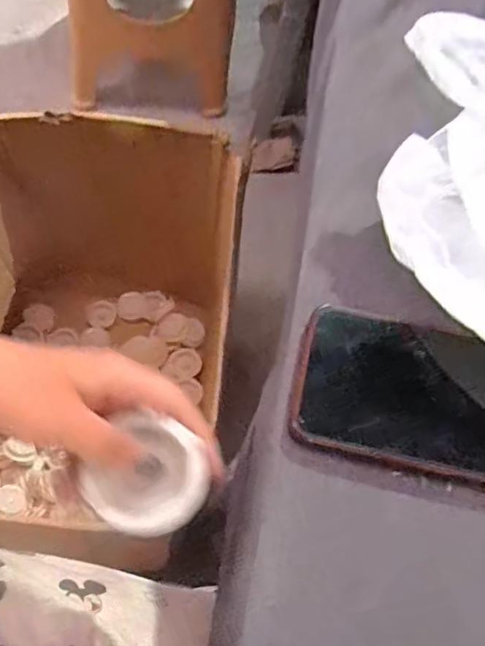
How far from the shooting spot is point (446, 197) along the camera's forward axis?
0.341 m

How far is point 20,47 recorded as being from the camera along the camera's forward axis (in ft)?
4.468

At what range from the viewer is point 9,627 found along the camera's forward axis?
295 millimetres

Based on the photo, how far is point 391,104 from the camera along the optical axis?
15.56 inches

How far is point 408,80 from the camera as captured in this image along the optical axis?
15.95 inches

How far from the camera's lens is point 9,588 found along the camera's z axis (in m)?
0.316

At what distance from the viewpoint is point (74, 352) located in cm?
25.1

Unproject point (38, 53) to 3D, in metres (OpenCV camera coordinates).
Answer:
(-0.477, -0.551, 1.351)

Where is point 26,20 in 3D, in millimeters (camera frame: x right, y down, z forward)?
(-512, -630, 1387)

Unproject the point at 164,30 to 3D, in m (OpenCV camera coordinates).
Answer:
(-0.191, -0.550, 1.317)

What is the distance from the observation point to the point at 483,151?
1.117ft

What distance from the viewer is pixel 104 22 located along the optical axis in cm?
131.6
